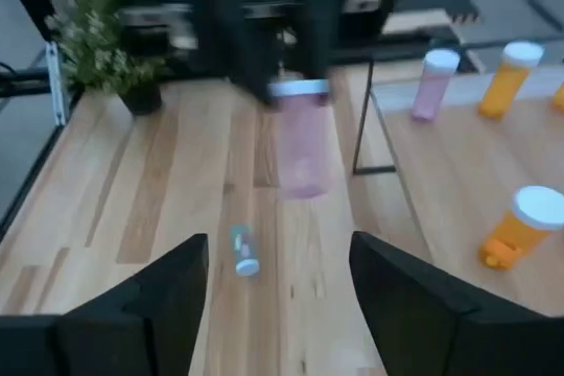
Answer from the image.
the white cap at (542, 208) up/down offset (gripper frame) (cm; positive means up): -2.0
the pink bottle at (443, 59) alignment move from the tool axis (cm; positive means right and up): [15.5, 5.9]
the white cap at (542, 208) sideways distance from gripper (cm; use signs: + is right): 15.4
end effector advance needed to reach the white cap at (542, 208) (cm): 7.7
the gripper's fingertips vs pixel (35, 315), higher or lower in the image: higher
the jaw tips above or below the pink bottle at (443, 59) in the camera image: below
